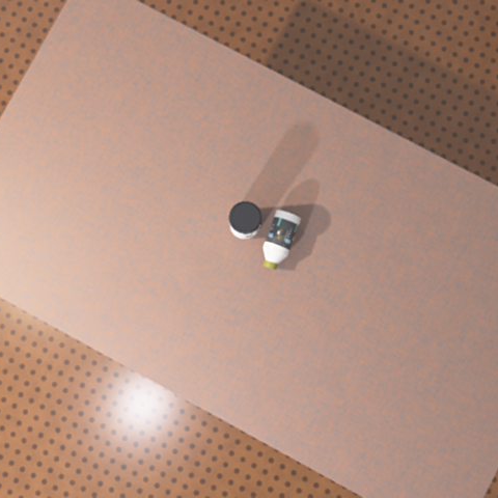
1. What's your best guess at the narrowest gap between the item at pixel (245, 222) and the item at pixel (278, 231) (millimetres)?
22
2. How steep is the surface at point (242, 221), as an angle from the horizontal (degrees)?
0
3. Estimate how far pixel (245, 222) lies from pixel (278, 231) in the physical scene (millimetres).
98
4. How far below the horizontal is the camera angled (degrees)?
87
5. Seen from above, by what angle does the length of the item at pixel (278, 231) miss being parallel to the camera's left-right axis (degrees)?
70
